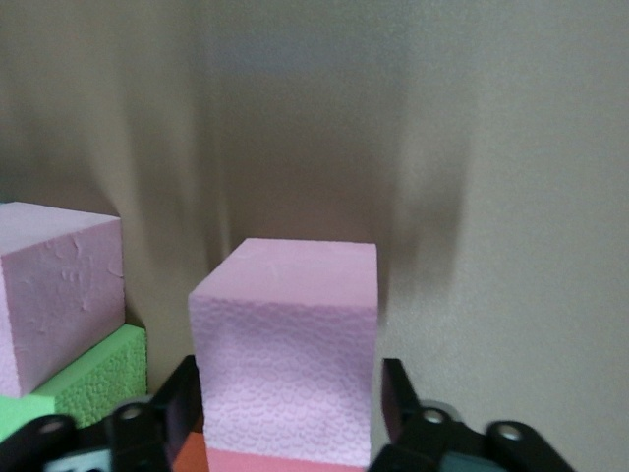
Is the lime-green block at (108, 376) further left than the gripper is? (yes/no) yes
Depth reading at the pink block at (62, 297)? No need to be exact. about 16 centimetres
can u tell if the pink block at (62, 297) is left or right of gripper left
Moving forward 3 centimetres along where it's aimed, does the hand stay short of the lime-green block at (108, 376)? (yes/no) no
